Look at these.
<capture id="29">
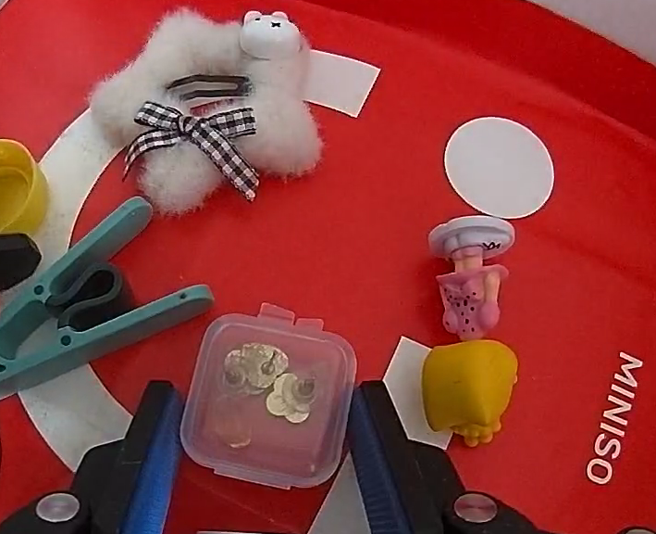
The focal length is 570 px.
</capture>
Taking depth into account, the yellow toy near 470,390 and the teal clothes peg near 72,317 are 9 cm apart.
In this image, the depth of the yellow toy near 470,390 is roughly 11 cm.
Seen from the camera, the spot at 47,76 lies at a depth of 16 cm.
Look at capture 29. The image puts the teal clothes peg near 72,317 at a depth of 12 cm.
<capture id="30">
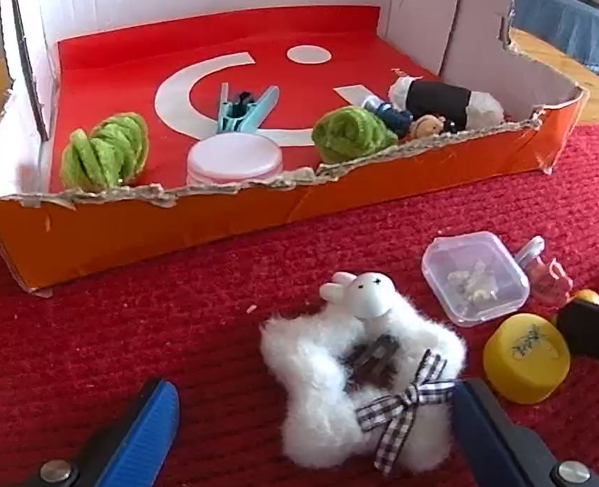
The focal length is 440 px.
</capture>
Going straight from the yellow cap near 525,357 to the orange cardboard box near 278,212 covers 10 cm.
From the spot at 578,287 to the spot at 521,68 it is 14 cm.
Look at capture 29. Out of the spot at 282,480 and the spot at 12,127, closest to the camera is the spot at 282,480.
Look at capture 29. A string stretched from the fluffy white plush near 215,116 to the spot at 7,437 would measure 9 cm.
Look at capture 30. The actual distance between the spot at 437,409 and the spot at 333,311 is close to 4 cm.
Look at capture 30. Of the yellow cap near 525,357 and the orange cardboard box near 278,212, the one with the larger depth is the orange cardboard box.
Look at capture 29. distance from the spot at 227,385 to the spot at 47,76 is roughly 12 cm
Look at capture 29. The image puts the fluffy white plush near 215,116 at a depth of 13 cm.
